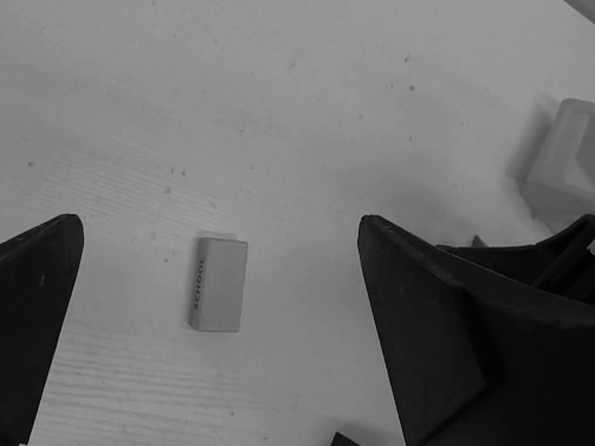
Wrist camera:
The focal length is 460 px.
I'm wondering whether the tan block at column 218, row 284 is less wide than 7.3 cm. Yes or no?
yes
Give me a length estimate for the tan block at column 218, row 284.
around 6.0 cm
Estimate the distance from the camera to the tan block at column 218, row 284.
around 29.9 cm
